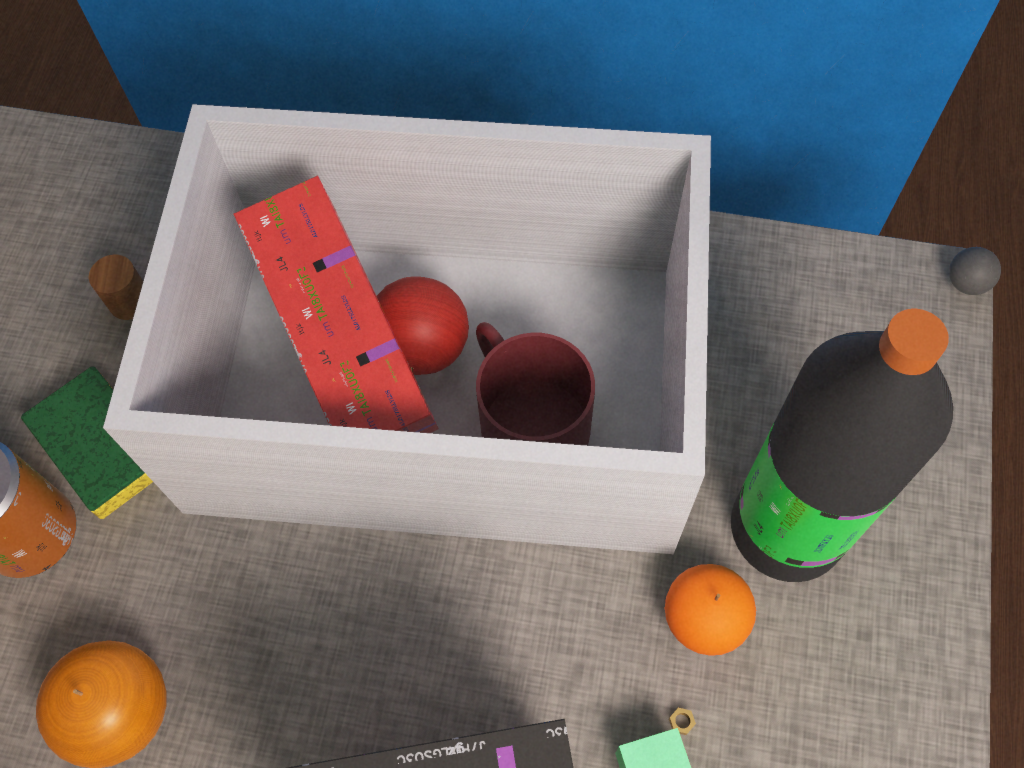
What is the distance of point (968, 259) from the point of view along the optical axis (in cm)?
87.9

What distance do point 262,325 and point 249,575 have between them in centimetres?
21.4

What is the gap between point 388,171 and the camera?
826mm

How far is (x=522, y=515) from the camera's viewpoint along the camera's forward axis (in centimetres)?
76.6

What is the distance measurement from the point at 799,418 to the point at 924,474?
0.280m

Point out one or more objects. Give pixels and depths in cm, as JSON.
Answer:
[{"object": "sponge", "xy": [86, 443], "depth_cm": 83.8}, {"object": "nut", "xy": [687, 715], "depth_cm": 76.0}]

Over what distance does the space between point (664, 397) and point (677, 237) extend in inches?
4.89

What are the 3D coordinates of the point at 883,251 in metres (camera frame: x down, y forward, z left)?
(-0.114, 0.927, -0.319)

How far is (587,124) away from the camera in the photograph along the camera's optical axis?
1360mm

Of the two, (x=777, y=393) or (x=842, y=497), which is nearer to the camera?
(x=842, y=497)

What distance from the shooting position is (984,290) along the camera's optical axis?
2.899 ft

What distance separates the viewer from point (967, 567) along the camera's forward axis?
2.648 ft

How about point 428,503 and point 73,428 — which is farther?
point 73,428

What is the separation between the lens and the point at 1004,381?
1872 millimetres

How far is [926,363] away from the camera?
1.770 ft

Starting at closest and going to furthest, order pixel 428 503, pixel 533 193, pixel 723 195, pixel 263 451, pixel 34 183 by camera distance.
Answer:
1. pixel 263 451
2. pixel 428 503
3. pixel 533 193
4. pixel 34 183
5. pixel 723 195

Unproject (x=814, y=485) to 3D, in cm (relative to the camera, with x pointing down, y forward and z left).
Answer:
(6.0, 64.3, -18.0)

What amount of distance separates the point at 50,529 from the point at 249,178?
0.305 meters
